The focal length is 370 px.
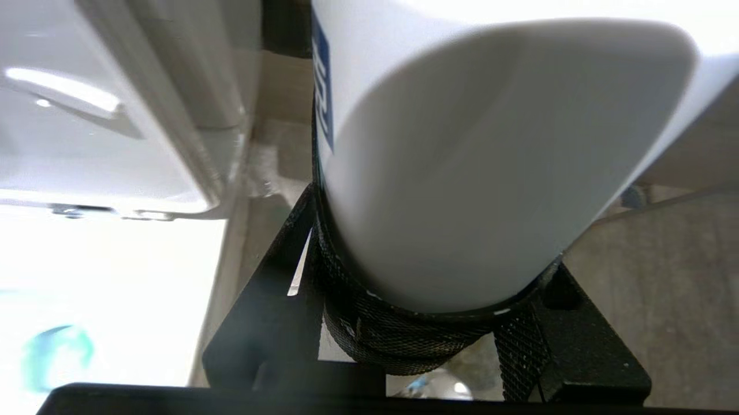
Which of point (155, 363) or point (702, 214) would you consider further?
point (702, 214)

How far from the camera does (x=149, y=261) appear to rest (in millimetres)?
360

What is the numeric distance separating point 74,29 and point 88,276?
0.255m

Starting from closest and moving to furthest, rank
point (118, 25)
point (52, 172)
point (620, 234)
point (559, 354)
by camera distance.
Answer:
point (559, 354), point (118, 25), point (52, 172), point (620, 234)

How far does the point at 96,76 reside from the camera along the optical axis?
0.703 ft

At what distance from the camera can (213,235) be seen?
1.237 feet

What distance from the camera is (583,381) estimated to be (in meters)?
0.066

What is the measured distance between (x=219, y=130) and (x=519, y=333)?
0.324 metres

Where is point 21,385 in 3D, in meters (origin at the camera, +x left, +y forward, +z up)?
(0.434, 0.459, -0.227)

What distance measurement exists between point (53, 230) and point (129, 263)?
0.251 ft

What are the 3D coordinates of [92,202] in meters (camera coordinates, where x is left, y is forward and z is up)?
(0.264, 0.350, 0.004)

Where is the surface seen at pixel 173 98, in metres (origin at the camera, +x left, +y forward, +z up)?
(0.131, 0.248, 0.073)

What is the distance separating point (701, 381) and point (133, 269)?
1170 mm

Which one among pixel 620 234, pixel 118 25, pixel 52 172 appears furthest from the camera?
pixel 620 234

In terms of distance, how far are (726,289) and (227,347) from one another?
129.0cm

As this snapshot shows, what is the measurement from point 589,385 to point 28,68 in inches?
11.78

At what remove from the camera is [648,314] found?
866mm

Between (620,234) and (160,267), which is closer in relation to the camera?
(160,267)

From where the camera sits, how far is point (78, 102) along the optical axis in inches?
9.31

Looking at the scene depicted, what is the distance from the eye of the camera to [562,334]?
0.075 m

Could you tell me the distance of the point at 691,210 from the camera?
984mm

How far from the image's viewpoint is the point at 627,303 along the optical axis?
34.18 inches

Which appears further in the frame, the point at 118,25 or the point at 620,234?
the point at 620,234
